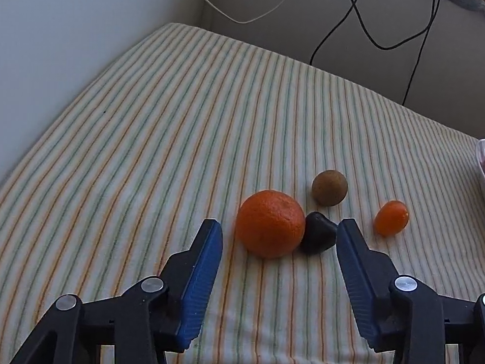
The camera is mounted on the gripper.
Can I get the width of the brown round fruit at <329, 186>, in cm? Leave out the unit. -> 2.5
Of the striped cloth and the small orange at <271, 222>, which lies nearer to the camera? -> small orange
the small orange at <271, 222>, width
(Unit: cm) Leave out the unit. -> 3.7
